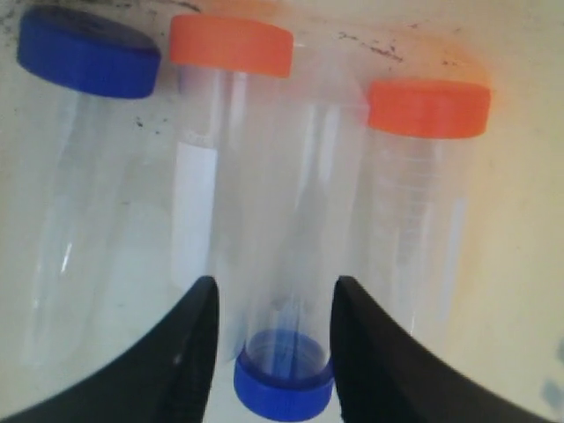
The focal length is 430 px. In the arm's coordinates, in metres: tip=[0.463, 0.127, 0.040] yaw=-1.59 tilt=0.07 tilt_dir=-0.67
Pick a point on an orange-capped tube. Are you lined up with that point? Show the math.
Orange-capped tube: at (426, 121)
Spot straight below the gripper: (273, 254)
Gap right in the picture ≈ 0.041 m
Gap up in the picture ≈ 0.051 m
Picture right, in the arm's axes = (cos(yaw), sin(yaw)) = (cos(-1.59), sin(-1.59)) = (-0.019, -1.000)
Picture up, in the arm's axes = (-sin(yaw), cos(yaw)) = (1.000, -0.019)
Move = gap right · picture right + gap up · picture up = 0.041 · (-0.019, -1.000) + 0.051 · (1.000, -0.019) = (0.050, -0.042) m
Goal = tip + move = (0.463, 0.127) + (0.050, -0.042) = (0.513, 0.085) m
Length of the move = √(0.050² + (-0.042)²) = 0.065 m
Lined up (within 0.02 m)? 0.065 ≥ 0.02, so no
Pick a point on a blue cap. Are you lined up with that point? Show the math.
Blue cap: at (83, 52)
Spot straight below the gripper: (273, 254)
Gap right in the picture ≈ -0.048 m
Gap up in the picture ≈ 0.066 m
Picture right, in the arm's axes = (cos(yaw), sin(yaw)) = (cos(-1.59), sin(-1.59)) = (-0.019, -1.000)
Picture up, in the arm's axes = (-sin(yaw), cos(yaw)) = (1.000, -0.019)
Move = gap right · picture right + gap up · picture up = -0.048 · (-0.019, -1.000) + 0.066 · (1.000, -0.019) = (0.067, 0.047) m
Goal = tip + move = (0.463, 0.127) + (0.067, 0.047) = (0.530, 0.174) m
Length of the move = √(0.067² + 0.047²) = 0.082 m
Lined up (within 0.02 m)? 0.082 ≥ 0.02, so no
